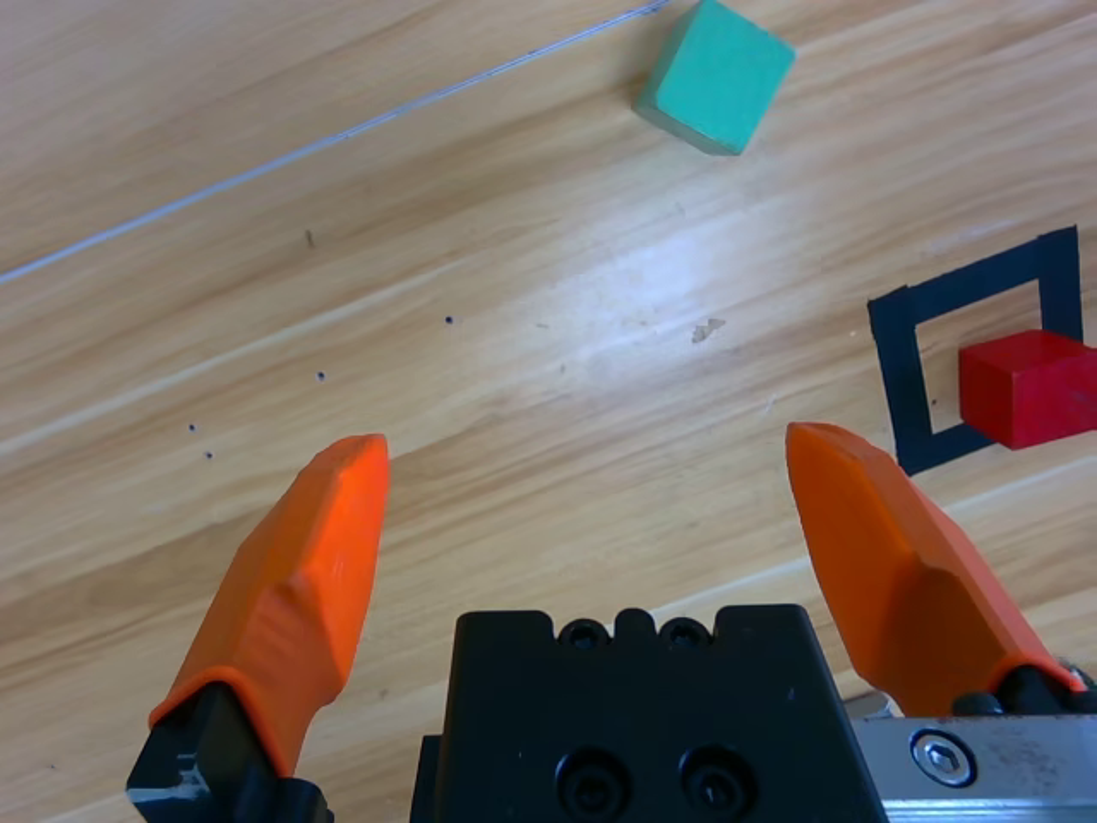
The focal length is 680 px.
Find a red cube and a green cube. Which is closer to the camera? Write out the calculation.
Red cube: at (1031, 381), depth ≈ 29.8 cm
Green cube: at (722, 67), depth ≈ 24.3 cm
Depths: 24.3 < 29.8
Answer: green cube
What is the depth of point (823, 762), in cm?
6.3
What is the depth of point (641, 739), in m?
0.066
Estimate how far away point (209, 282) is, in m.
0.300
